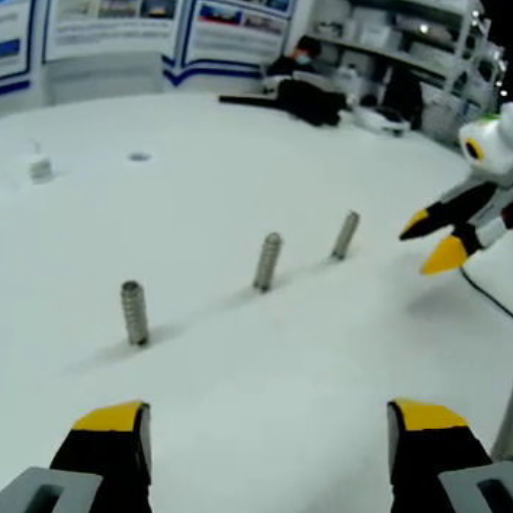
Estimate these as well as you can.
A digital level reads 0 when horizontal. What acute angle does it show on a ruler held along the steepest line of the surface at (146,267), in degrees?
0
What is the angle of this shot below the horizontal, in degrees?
38
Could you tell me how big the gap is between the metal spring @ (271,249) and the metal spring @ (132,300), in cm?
10.6
